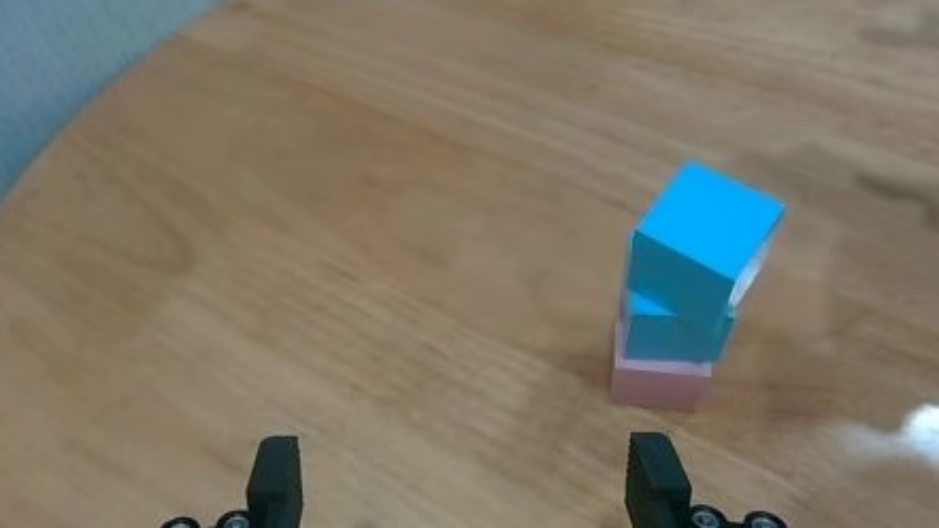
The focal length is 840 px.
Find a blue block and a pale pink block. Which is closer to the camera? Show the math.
Blue block: pixel (699, 248), depth ≈ 22.4 cm
Pale pink block: pixel (641, 382), depth ≈ 27.7 cm
Compare the depths: 22.4 < 27.7
Closer to the camera: blue block
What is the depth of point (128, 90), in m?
0.416
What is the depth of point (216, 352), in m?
0.325
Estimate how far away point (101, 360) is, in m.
0.330
